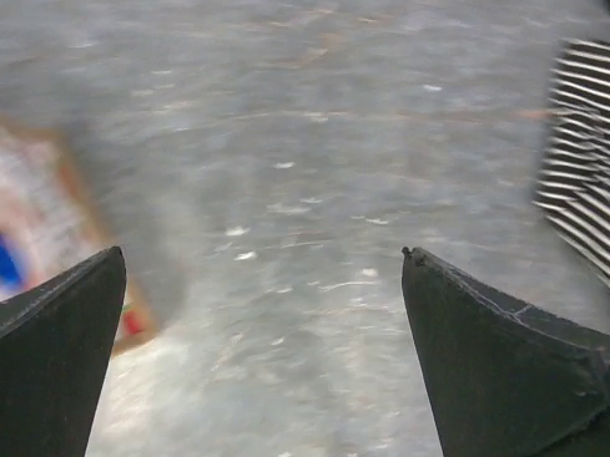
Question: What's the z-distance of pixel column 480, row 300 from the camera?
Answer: Around 4.1 inches

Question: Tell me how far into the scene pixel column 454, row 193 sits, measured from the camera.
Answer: Around 17.4 inches

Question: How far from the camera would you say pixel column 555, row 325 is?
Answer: Around 3.6 inches

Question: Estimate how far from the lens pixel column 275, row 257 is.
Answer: Around 17.4 inches

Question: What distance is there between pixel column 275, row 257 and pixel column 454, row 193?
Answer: Around 6.7 inches

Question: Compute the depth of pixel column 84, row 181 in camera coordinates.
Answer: Around 17.5 inches

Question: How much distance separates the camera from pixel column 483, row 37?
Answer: Around 17.6 inches

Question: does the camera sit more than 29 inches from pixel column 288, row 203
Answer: No

